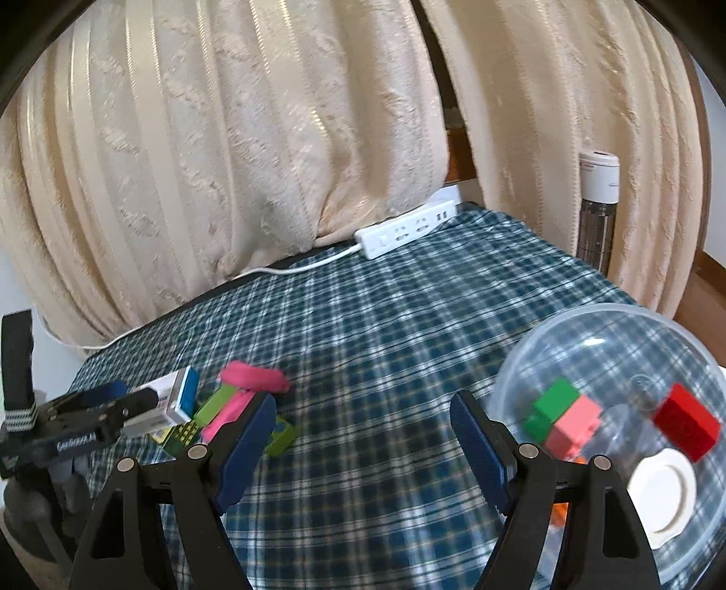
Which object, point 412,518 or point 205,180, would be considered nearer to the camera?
point 412,518

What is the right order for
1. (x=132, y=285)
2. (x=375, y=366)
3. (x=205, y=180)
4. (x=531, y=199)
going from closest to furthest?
(x=375, y=366)
(x=205, y=180)
(x=531, y=199)
(x=132, y=285)

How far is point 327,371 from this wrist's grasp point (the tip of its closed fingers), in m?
0.14

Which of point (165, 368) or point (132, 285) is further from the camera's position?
point (132, 285)

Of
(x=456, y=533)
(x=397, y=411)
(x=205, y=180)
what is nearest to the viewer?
(x=456, y=533)

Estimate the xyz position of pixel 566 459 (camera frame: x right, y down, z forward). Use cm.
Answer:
(12.7, 8.8, 12.6)

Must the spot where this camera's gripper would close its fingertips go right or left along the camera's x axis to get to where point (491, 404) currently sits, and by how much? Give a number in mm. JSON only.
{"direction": "right", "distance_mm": 78}

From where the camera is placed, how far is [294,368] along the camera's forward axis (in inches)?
11.10

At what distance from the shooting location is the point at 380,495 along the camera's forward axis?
15.9 centimetres

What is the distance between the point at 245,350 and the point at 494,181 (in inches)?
21.11

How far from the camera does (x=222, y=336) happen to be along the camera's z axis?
38.2 centimetres

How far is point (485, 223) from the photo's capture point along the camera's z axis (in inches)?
16.93

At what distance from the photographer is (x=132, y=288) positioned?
1.597 feet

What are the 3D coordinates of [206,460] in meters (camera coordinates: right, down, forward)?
(-0.047, 0.041, 0.065)

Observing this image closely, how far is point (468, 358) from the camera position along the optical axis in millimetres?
228

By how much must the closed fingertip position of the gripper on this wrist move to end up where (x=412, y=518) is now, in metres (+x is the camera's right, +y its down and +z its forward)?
(0.028, 0.087, 0.011)

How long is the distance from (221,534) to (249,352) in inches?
12.14

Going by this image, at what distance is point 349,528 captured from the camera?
0.14 meters

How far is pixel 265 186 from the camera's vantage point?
377 mm

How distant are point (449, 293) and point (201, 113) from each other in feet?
1.68

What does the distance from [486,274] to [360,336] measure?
0.560 ft

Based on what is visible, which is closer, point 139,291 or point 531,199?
point 531,199

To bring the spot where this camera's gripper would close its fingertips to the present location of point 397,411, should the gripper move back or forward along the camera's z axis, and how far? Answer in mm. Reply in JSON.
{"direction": "forward", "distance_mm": 80}

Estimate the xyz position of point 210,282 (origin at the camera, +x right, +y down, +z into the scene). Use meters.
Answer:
(-0.332, -0.079, 0.534)

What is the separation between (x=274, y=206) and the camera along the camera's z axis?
404 millimetres

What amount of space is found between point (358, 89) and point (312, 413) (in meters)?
0.48

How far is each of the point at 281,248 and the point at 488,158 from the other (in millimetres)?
437
